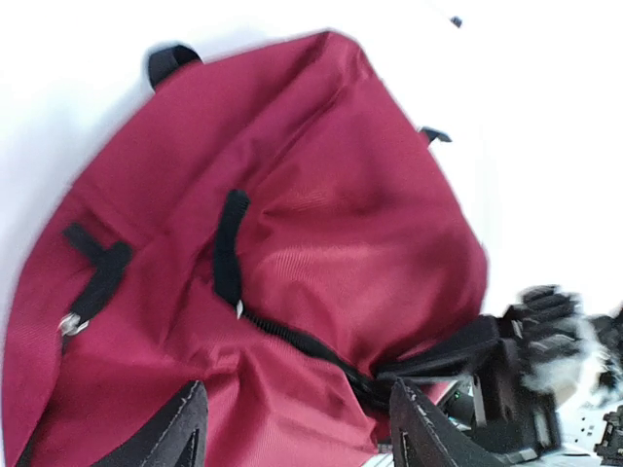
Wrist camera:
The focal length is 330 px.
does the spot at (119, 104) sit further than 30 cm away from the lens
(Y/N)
N

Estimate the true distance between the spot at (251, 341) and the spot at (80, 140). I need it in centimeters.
16.8 cm

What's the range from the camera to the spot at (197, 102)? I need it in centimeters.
19.7 cm

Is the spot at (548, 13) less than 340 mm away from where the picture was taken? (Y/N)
N

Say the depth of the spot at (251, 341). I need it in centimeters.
15.0 cm

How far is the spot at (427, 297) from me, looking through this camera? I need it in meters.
0.185 m

